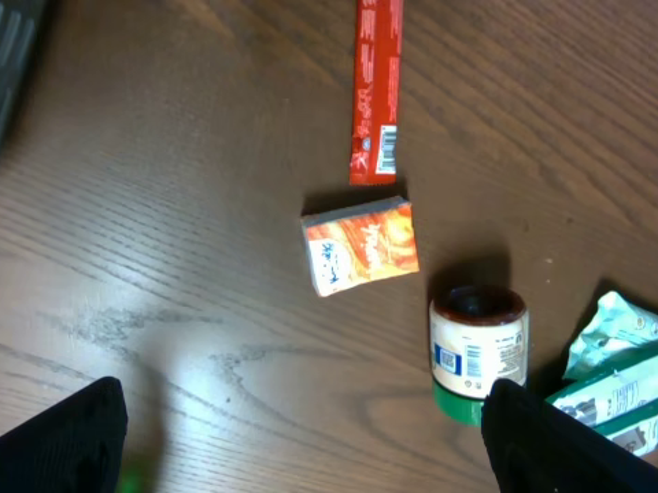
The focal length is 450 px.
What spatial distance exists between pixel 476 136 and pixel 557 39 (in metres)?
0.086

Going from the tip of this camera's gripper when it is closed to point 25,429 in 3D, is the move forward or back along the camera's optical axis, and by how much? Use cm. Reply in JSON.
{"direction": "back", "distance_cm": 2.8}

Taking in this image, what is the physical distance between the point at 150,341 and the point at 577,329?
356 mm

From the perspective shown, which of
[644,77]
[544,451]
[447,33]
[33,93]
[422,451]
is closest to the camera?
[544,451]

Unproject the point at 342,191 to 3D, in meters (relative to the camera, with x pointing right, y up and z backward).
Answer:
(0.009, 0.039, -0.315)

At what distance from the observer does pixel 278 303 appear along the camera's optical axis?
12.97 inches

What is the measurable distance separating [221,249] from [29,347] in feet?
0.494

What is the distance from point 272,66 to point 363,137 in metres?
0.075

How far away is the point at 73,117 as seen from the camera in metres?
0.264

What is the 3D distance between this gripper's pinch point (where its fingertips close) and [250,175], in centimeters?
22.5

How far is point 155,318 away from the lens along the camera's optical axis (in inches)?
12.24

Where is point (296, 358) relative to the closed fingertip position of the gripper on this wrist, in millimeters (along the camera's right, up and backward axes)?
(-18, -53, -250)

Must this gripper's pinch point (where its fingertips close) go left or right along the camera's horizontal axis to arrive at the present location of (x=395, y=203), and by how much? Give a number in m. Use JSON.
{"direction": "right", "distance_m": 0.051}

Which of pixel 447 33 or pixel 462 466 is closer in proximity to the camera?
pixel 447 33

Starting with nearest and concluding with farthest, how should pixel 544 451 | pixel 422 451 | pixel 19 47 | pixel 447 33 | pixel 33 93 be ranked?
pixel 544 451, pixel 19 47, pixel 33 93, pixel 447 33, pixel 422 451

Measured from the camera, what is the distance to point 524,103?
0.329m

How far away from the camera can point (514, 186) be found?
1.136 ft

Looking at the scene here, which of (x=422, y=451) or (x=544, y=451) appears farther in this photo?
(x=422, y=451)

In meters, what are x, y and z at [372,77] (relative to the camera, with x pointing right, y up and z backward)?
(0.027, 0.110, -0.290)

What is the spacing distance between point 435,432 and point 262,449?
152 millimetres

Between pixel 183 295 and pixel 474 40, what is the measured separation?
26.8cm

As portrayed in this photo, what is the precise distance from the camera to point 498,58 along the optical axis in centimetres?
31.6

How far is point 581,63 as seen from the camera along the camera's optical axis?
33.1 centimetres

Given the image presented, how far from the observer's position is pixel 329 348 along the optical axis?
0.349 m

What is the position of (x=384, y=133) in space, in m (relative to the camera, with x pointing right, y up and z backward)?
(0.037, 0.076, -0.300)

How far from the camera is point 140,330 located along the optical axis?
311 millimetres

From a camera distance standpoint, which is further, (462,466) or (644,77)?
(462,466)
